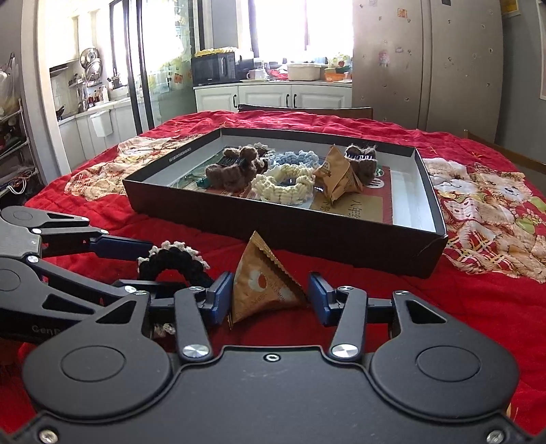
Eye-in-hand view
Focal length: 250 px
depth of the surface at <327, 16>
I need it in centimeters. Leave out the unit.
164.5
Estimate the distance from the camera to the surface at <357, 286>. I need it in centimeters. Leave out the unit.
16.9
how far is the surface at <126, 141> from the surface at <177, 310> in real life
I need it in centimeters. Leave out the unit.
56.7
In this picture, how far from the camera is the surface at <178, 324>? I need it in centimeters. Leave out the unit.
6.8
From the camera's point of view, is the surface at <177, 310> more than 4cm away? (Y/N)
Y
